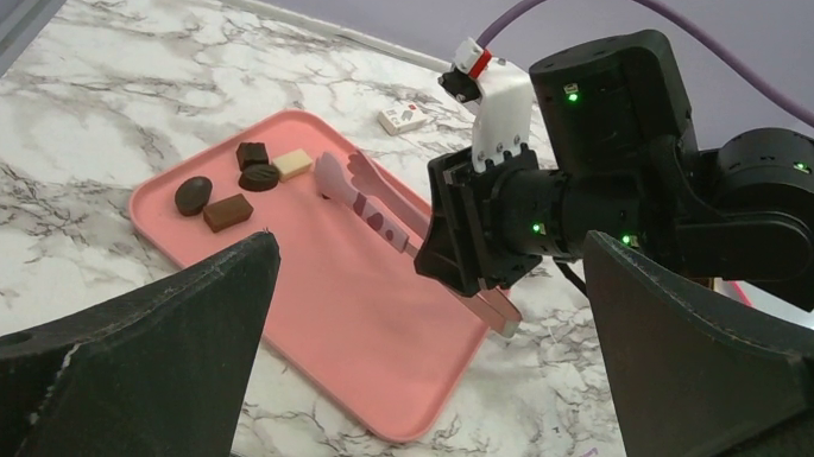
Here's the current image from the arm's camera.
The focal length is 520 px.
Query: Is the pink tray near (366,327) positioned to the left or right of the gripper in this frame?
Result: Left, no doubt.
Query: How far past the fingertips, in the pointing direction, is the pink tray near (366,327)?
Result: About 104 mm, forward only.
